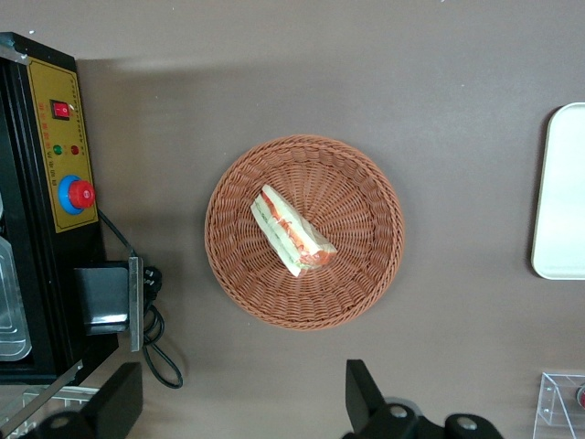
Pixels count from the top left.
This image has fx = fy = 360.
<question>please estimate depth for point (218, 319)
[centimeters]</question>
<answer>61.3 centimeters</answer>
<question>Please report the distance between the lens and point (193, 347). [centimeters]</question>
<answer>62.7 centimeters</answer>
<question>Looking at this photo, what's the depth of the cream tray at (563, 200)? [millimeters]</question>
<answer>531 millimeters</answer>
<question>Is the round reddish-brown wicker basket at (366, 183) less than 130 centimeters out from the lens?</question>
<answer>yes</answer>
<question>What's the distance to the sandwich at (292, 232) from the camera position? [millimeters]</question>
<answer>469 millimeters</answer>
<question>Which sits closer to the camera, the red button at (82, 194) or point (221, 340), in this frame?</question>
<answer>the red button at (82, 194)</answer>
